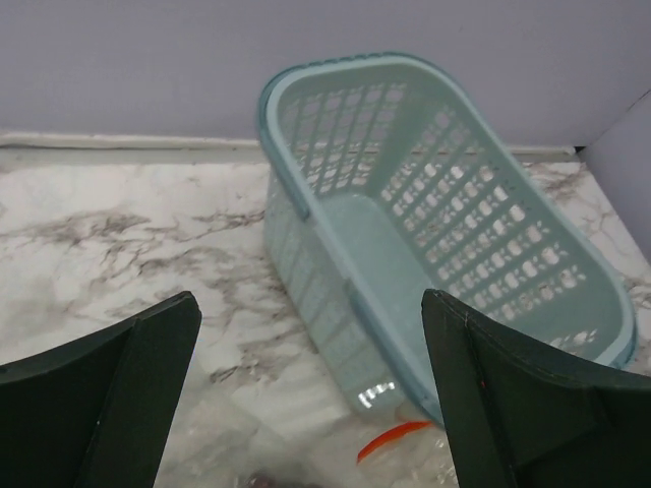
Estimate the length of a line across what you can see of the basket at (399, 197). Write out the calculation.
True size ≈ 23.0 cm
Edge pixels: (294, 302), (529, 179)
Size in the image = √((529 - 294)² + (302 - 179)²) = 265 px
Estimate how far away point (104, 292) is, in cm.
35.2
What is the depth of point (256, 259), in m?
0.409
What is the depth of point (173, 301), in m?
0.128
